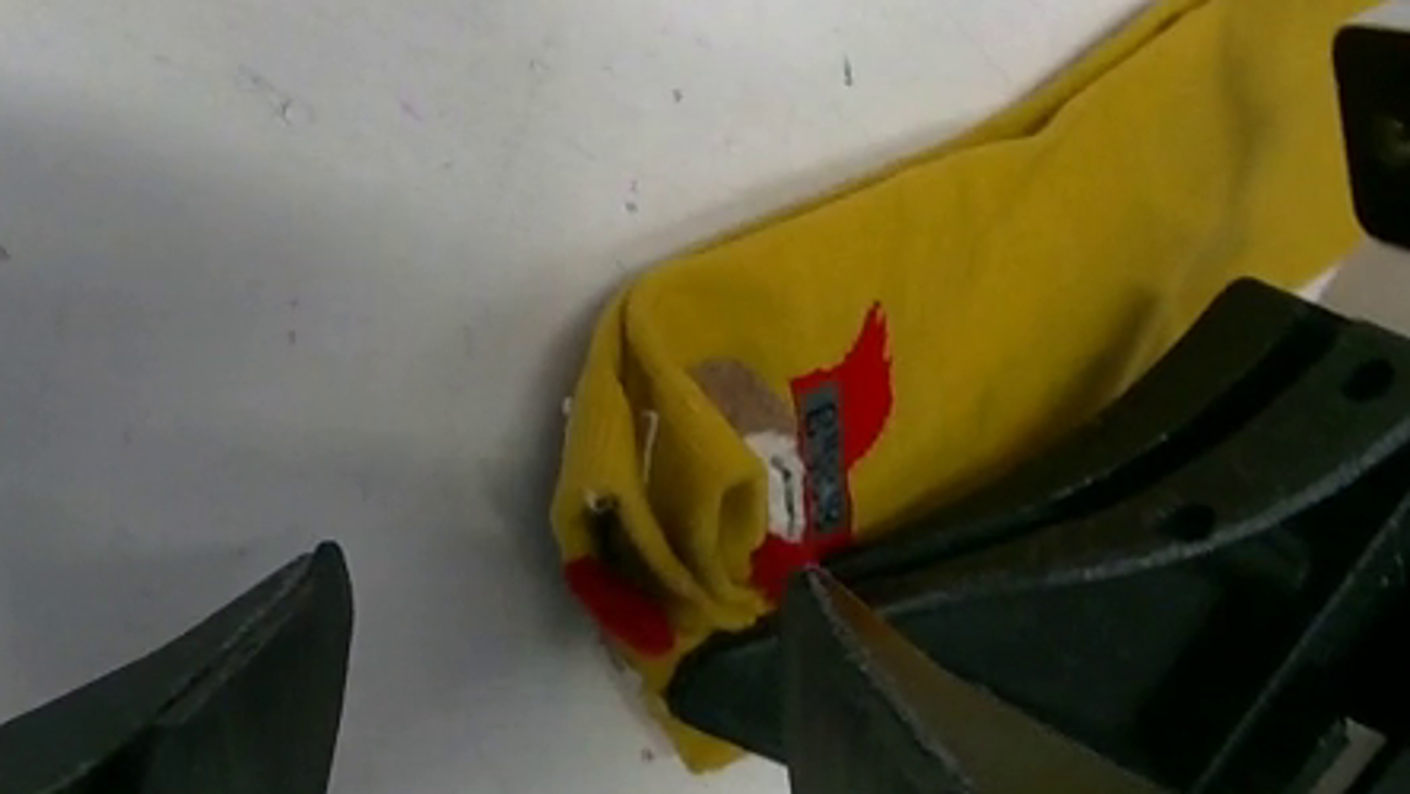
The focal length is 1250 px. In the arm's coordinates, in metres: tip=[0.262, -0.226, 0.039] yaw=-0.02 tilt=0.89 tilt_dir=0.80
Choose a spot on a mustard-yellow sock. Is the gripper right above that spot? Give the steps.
Mustard-yellow sock: pixel (817, 376)
Where the gripper would land: (432, 522)
Error right in the image ~ 0.059 m
Error up in the image ~ 0.015 m
Image right, in the arm's axes = (cos(yaw), sin(yaw)) = (cos(-0.02), sin(-0.02)) = (1.000, -0.020)
Image up, in the arm's axes = (-sin(yaw), cos(yaw)) = (0.020, 1.000)
Move = error right * image right + error up * image up = 0.059 * (1.000, -0.020) + 0.015 * (0.020, 1.000) = (0.059, 0.014) m
Goal = tip + move = (0.262, -0.226) + (0.059, 0.014) = (0.321, -0.212) m
Length of the move = sqrt(0.059**2 + 0.014**2) = 0.061 m
Lined up (within 0.02 m)? 0.061 >= 0.02, so no
